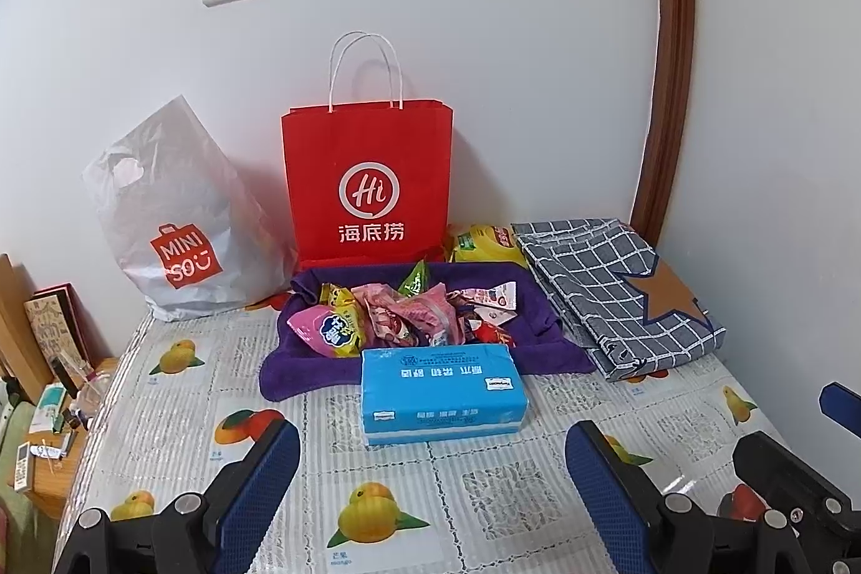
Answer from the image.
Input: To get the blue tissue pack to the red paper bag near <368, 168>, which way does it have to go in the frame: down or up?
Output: Up
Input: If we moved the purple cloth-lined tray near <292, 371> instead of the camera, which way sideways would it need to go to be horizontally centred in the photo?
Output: Right
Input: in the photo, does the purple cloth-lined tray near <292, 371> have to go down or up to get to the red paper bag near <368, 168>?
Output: Up
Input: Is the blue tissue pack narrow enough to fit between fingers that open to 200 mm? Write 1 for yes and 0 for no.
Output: 1
